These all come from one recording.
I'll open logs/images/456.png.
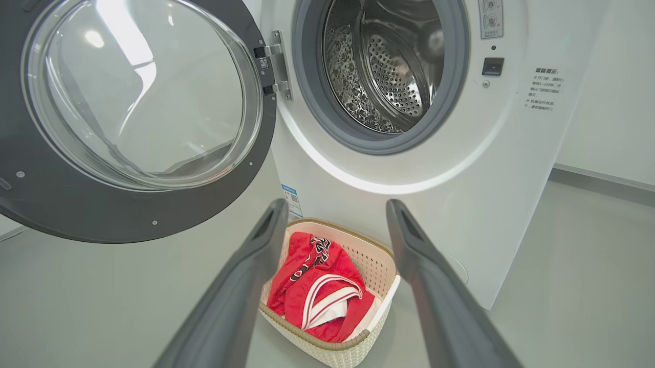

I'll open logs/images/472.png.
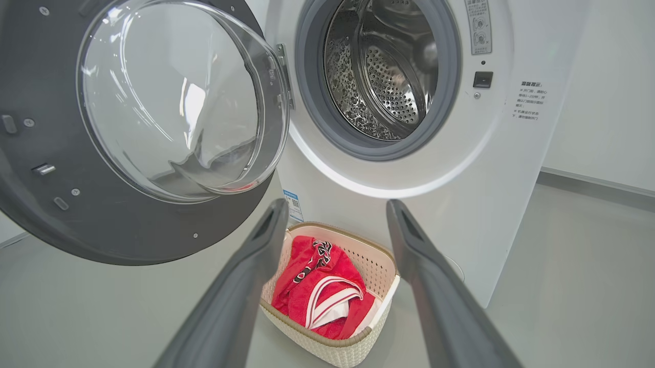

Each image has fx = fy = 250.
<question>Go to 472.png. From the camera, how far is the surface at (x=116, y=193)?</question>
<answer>It's about 303 mm away.</answer>
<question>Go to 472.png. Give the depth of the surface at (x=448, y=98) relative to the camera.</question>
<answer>399 mm, roughly.</answer>
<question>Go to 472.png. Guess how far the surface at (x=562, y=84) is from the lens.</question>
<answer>About 295 mm from the camera.</answer>
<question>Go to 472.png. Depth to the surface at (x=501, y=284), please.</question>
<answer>About 623 mm from the camera.</answer>
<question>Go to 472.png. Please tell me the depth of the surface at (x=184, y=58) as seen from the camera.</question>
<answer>Looks like 332 mm.</answer>
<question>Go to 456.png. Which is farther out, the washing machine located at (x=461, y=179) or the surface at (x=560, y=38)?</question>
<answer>The washing machine located at (x=461, y=179) is further away.</answer>
